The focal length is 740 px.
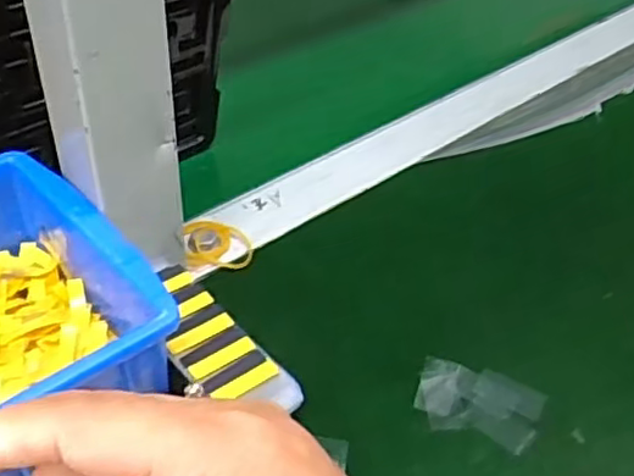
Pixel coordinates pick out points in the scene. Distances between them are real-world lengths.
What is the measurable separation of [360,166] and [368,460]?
0.210 metres

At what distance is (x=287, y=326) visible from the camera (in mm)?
365

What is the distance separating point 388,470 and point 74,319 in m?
0.154

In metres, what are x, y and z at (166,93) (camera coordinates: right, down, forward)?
(-0.063, -0.060, 0.314)

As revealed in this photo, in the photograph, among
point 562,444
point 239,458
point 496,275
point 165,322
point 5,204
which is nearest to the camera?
point 239,458

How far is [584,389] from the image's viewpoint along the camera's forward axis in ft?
1.148

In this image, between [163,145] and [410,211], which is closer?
[163,145]

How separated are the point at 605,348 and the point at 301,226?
0.176 metres

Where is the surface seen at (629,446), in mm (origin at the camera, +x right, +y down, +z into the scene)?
(142, 95, 327)

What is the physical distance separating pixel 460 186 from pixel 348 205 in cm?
7.2

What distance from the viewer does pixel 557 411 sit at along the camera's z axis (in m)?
0.338

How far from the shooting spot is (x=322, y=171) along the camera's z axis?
18.28 inches

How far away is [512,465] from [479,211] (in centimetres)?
16.4

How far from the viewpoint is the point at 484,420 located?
0.331 meters

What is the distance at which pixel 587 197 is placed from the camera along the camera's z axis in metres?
0.437

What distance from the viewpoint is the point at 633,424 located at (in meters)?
0.337

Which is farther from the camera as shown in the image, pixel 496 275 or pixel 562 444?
pixel 496 275

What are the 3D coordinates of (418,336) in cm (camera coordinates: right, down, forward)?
(5.0, 4.9, 36.1)

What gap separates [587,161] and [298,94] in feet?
0.724

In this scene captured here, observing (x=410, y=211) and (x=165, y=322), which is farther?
(x=410, y=211)

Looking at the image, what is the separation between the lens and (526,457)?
318mm

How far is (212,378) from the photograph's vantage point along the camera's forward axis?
308 millimetres

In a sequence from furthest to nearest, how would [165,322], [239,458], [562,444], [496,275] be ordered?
1. [496,275]
2. [562,444]
3. [165,322]
4. [239,458]
